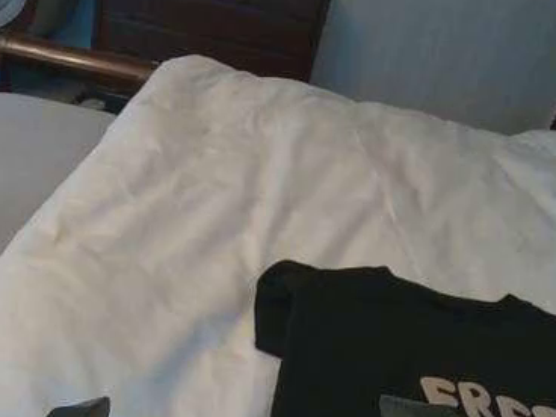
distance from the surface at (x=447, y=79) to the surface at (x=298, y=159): 291 centimetres
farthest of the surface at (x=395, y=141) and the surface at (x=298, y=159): the surface at (x=395, y=141)
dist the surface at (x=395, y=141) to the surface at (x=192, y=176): 64 centimetres
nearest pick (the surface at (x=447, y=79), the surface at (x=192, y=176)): the surface at (x=192, y=176)
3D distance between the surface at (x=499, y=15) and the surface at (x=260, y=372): 355 centimetres
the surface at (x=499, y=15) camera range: 362 centimetres
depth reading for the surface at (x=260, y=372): 53 centimetres
